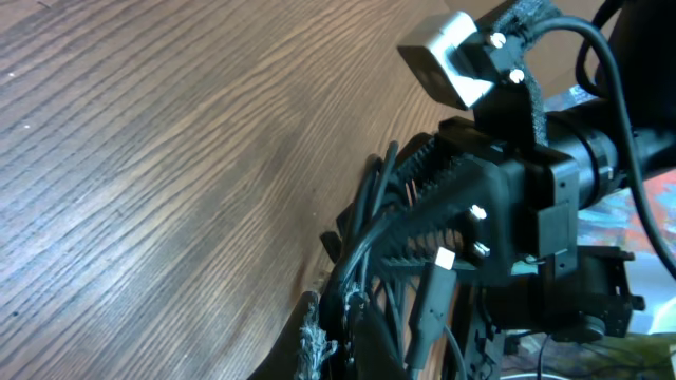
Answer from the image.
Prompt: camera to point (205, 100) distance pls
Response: 0.296 metres.

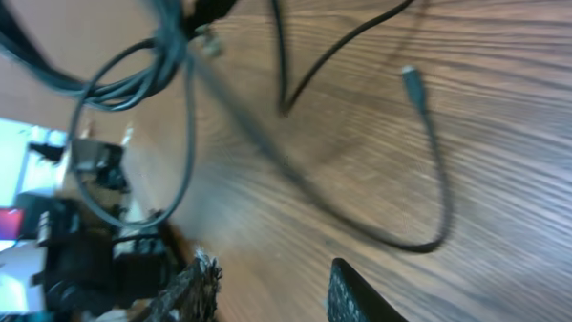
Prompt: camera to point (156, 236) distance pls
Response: 0.477 metres.

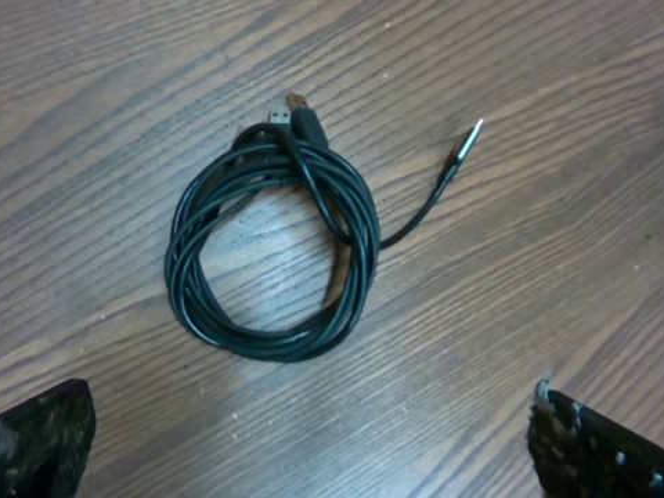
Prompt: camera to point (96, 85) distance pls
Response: 0.246 metres.

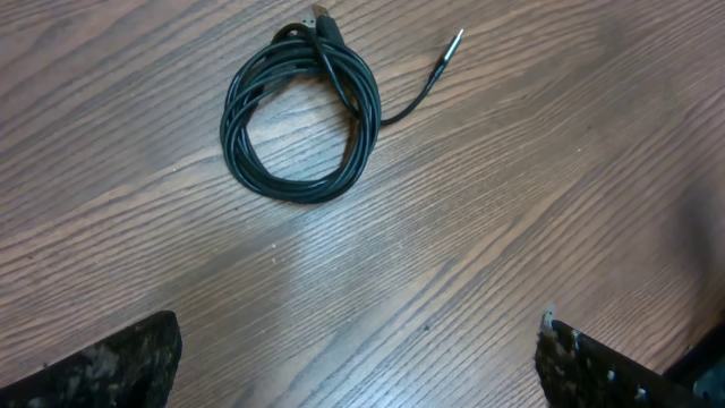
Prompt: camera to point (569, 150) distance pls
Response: 0.337 metres.

